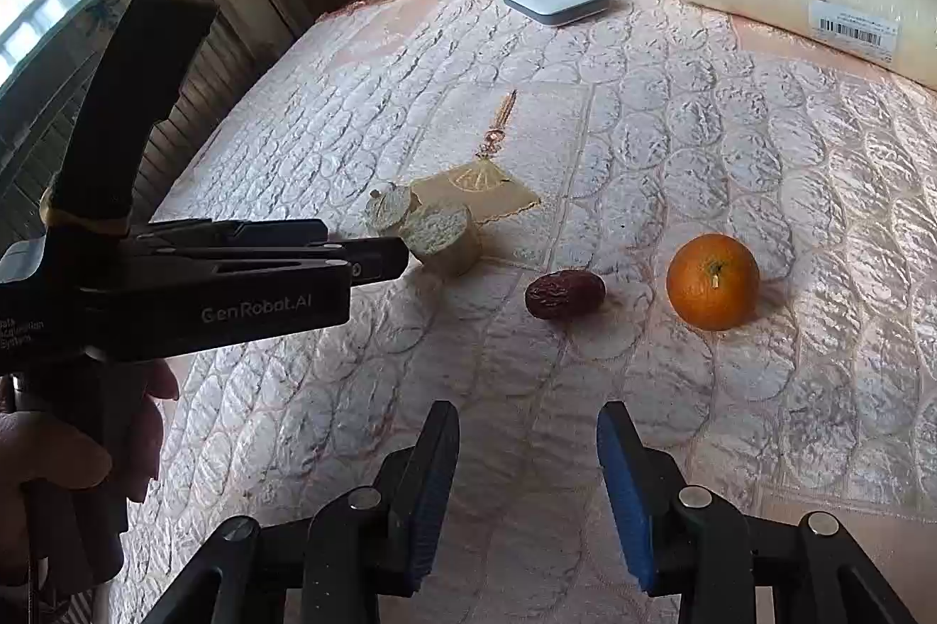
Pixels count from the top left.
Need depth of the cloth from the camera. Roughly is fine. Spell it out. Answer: One hundred thirty millimetres
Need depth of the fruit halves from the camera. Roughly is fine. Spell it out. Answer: One hundred eighty-four millimetres
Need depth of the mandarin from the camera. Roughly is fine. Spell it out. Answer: One hundred twenty-seven millimetres
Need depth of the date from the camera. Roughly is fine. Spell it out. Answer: One hundred fifty-four millimetres
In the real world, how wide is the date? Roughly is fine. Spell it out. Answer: Eighteen millimetres
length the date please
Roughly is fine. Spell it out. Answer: Thirty millimetres
